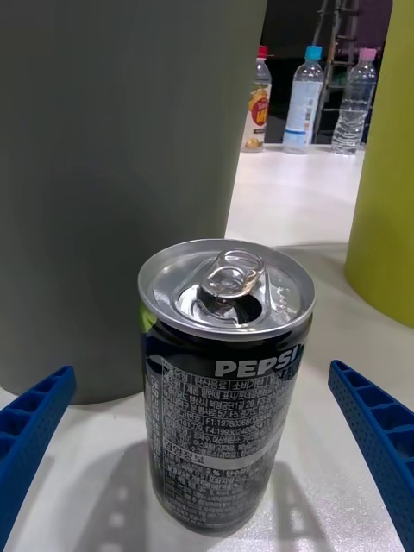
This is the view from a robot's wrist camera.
Judging by eye, the can seen at 224,388 is 88 mm from the camera.
The camera sees the surface at 89,246 at a depth of 131 mm.
In the comparison between the surface at 386,71 and the surface at 341,483, the closer to the camera is the surface at 341,483.
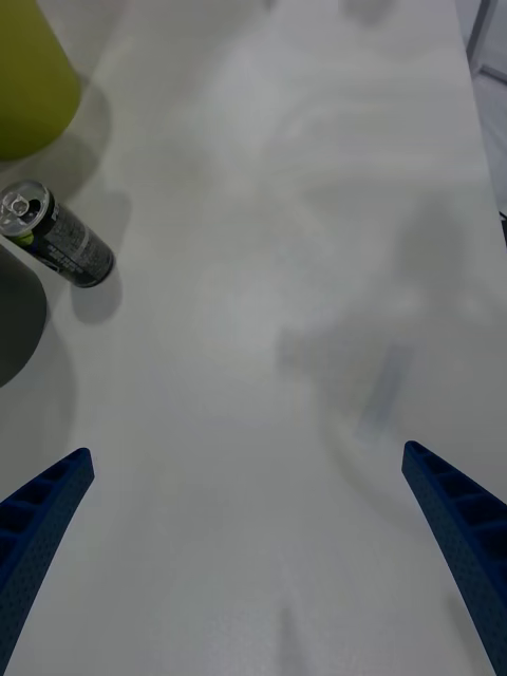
Judging by eye, the green bin seen at 32,86 is 430 mm from the camera.
The camera sees the can seen at 54,235 at a depth of 335 mm.
In the comparison between the gray bin seen at 16,323 and the surface at 218,563, the closer to the camera is the surface at 218,563.
